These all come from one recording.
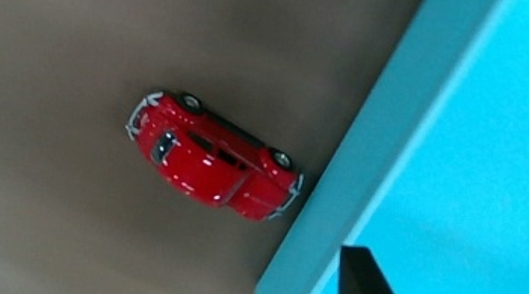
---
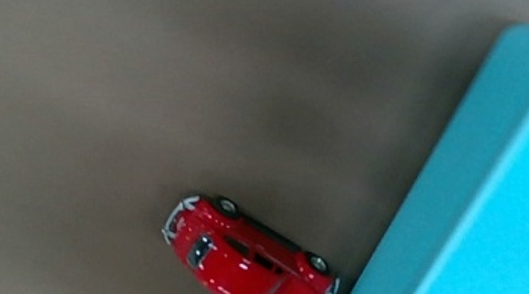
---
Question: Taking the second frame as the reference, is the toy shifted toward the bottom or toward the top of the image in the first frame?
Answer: Toward the top

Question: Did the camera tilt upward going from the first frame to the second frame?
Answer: Yes

